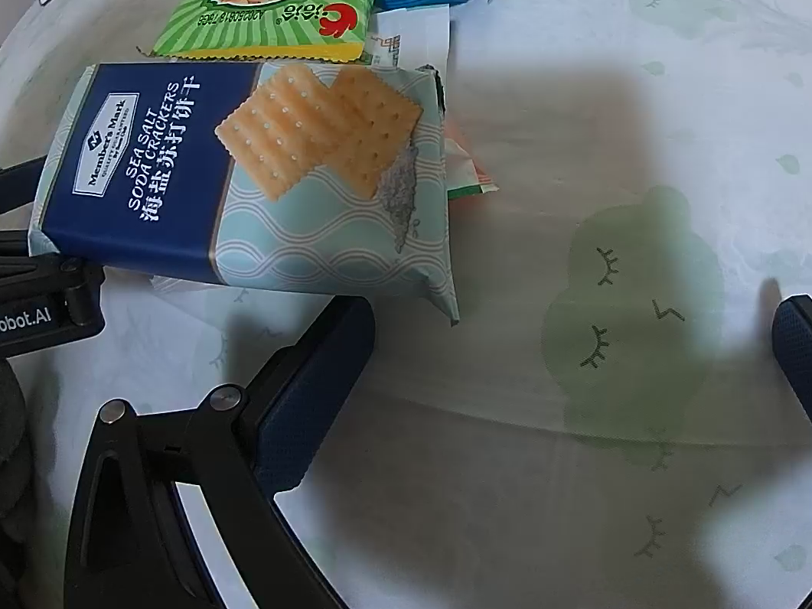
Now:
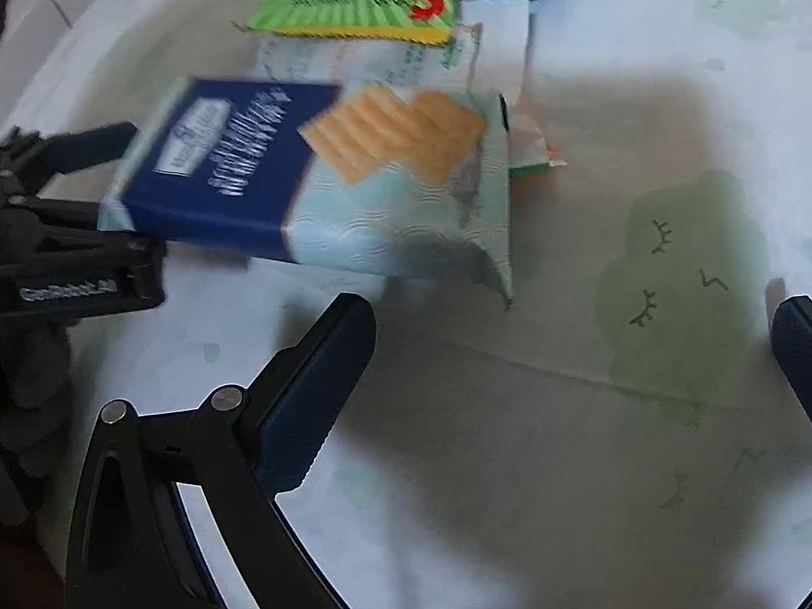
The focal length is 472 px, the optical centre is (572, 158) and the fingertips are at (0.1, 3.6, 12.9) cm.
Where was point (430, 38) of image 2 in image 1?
[342, 56]
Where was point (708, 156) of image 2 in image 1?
[653, 170]
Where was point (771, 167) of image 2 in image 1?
[722, 178]
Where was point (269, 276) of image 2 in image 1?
[206, 304]
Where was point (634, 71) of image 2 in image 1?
[567, 79]
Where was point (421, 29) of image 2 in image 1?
[332, 45]
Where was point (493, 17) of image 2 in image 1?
[411, 28]
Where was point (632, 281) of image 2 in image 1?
[580, 317]
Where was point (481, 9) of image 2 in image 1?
[399, 20]
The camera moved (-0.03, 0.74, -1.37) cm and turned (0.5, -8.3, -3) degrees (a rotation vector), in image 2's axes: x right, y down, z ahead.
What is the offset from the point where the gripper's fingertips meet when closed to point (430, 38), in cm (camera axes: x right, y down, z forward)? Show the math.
Same point in image 1: (342, 56)
Lens distortion: too large to triangulate
Estimated depth ≈ 14.9 cm
Right of the camera ≈ -4.7 cm
Down from the camera ≈ -4.0 cm
From the fingertips = (right, down, depth) − fingertips = (-4.7, -4.0, 14.9) − (0.1, 3.6, 12.9) = (-4.8, -7.6, 2.0) cm
Between the fingers? no
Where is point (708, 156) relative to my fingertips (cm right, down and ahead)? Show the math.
Same point in image 1: (653, 170)
Lens distortion: small
Without the rotation = (653, 170) rotated by (-0.5, 8.3, 3) degrees = (725, 181)
Shift in y = 181 − 156 = 25 px
Pixels from centre = 181 − 158 = 23 px
Depth = (focal length × move down − pixels from centre × move ahead) ÷ shift = (472 × 0.74 − 23 × (-1.37)) ÷ 25 = (349.28 − (-31.51)) ÷ 25 = 380.79 ÷ 25 = 15.2 cm
Right of the camera = (x − centre x) × depth ÷ focal length = (708 − 572) × 15.2 ÷ 472 = 4.4 cm
Down from the camera = (y − centre y) × depth ÷ focal length = (156 − 158) × 15.2 ÷ 472 = -0.1 cm
From the fingertips = (right, down, depth) − fingertips = (4.4, -0.1, 15.2) − (0.1, 3.6, 12.9) = (4.3, -3.7, 2.3) cm
Between the fingers? no
